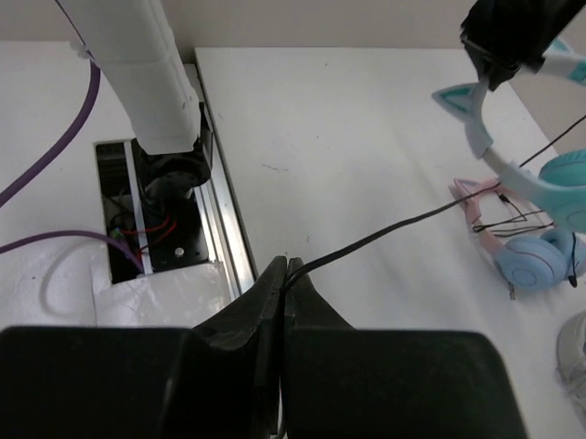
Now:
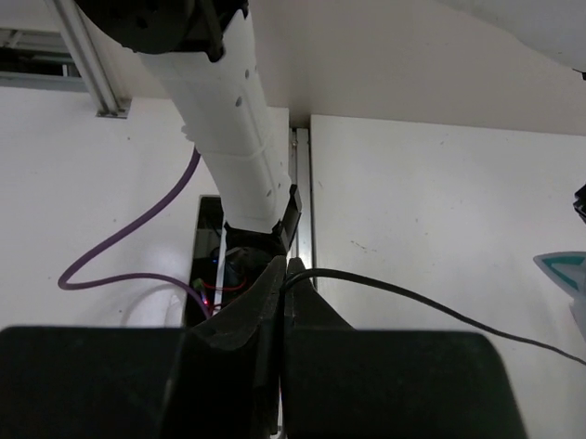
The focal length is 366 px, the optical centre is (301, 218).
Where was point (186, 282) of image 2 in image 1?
[103, 233]
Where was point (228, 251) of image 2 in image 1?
[146, 188]
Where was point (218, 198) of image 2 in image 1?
[116, 142]
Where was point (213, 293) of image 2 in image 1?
[136, 238]
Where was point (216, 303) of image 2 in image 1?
[142, 246]
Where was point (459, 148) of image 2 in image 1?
[342, 68]
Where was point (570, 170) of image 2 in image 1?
[433, 78]
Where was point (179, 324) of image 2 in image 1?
[109, 275]
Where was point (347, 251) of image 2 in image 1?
[261, 174]
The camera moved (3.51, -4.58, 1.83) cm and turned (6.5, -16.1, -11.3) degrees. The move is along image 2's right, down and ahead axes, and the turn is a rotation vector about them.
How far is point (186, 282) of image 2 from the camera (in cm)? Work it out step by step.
Same point in image 1: (103, 233)
Lens distortion: small
With the camera's turn undone = (103, 233) rotated by (-6.5, 16.1, 11.3) degrees = (217, 245)
Disparity in y = 245 − 282 = -37 px
Pixels from centre = 245 − 218 = 27 px
Depth = (focal length × move down − pixels from centre × move ahead) ÷ disparity = (366 × (-4.58) − 27 × 1.83) ÷ (-37) = (-1676.28 − 49.41) ÷ (-37) = -1725.69 ÷ (-37) = 46.6 cm
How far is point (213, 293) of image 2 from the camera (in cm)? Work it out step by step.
Same point in image 1: (136, 238)
Lens distortion: small
With the camera's turn undone = (136, 238) rotated by (-6.5, 16.1, 11.3) degrees = (243, 256)
Disparity in y = 256 − 293 = -37 px
Pixels from centre = 256 − 218 = 38 px
Depth = (focal length × move down − pixels from centre × move ahead) ÷ disparity = (366 × (-4.58) − 38 × 1.83) ÷ (-37) = (-1676.28 − 69.54) ÷ (-37) = -1745.82 ÷ (-37) = 47.2 cm
